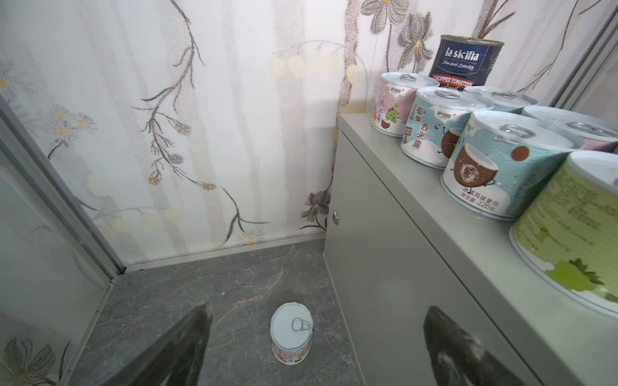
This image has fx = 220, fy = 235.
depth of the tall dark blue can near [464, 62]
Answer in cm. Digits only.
27.0
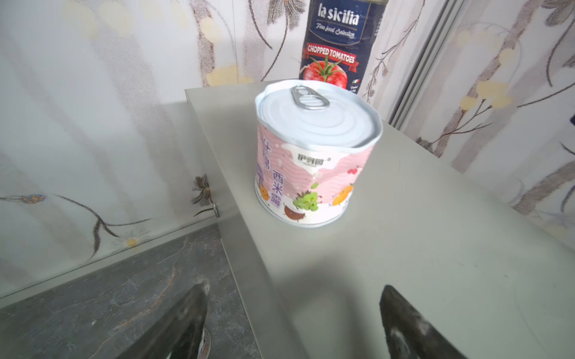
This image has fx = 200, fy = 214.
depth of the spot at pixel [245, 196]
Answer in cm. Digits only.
14.5
